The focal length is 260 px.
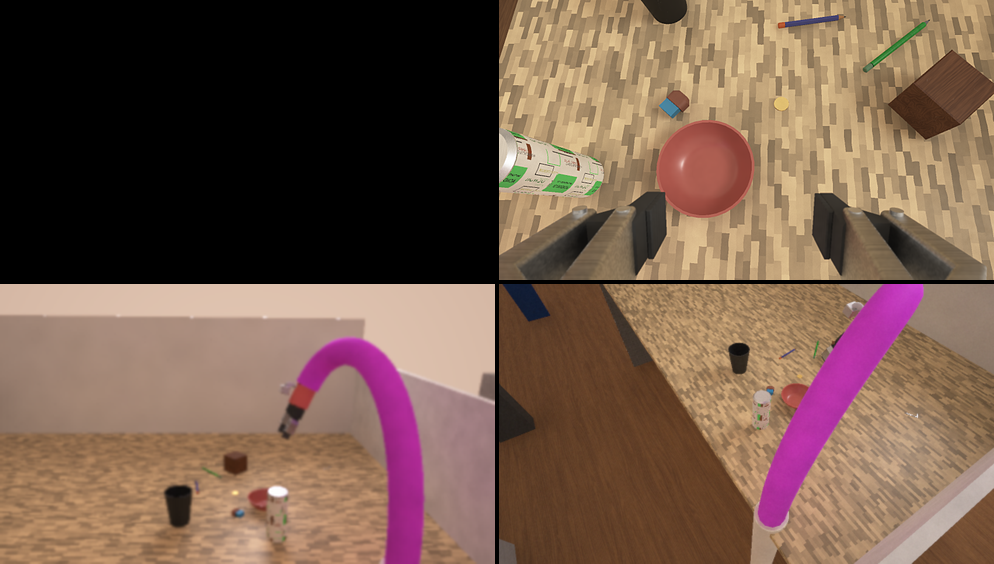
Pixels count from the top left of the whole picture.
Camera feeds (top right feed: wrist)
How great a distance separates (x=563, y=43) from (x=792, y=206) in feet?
1.345

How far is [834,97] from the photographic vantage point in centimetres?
35.4

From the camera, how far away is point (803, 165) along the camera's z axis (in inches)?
13.10

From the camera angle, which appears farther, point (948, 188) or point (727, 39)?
point (727, 39)

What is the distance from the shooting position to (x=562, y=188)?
0.277 m

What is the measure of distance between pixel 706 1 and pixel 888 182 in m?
0.364

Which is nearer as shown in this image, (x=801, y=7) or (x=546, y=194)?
(x=546, y=194)

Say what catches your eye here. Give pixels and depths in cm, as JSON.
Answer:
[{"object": "coin", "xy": [781, 104], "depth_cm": 35.4}, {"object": "bowl", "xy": [705, 169], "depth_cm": 33.4}, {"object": "block", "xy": [943, 96], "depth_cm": 28.1}, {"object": "plug", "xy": [675, 103], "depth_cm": 34.4}, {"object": "pencil", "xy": [809, 21], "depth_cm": 37.9}, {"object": "pen", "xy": [894, 47], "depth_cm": 36.0}]

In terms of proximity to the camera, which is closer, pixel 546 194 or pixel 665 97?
pixel 546 194

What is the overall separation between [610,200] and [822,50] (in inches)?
13.65

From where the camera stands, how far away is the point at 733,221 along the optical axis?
31.9 centimetres

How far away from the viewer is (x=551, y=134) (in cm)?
36.2

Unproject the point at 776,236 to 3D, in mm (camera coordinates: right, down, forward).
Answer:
(36, 114, 312)

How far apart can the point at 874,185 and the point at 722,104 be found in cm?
21.8

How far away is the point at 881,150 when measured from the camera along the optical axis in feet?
1.090

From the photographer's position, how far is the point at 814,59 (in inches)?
14.58

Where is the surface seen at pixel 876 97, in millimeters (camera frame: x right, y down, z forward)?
(173, -57, 351)

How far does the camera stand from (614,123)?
36.1 centimetres
